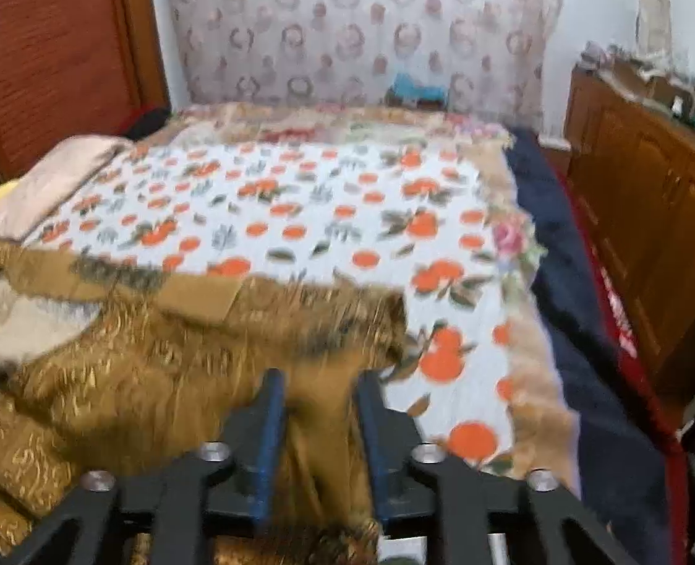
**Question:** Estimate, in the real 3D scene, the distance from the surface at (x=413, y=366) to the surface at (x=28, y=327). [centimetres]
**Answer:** Roughly 28.2 cm in a straight line.

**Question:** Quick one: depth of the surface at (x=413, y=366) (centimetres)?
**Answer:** Close to 21.8 cm.

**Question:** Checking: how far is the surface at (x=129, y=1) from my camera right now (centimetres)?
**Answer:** Around 99.1 cm.

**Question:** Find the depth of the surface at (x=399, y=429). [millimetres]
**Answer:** The depth is 91 mm.

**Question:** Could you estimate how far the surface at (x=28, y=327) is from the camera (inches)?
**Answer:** 8.5 in from the camera.

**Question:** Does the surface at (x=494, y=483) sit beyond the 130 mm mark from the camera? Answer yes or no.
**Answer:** No.

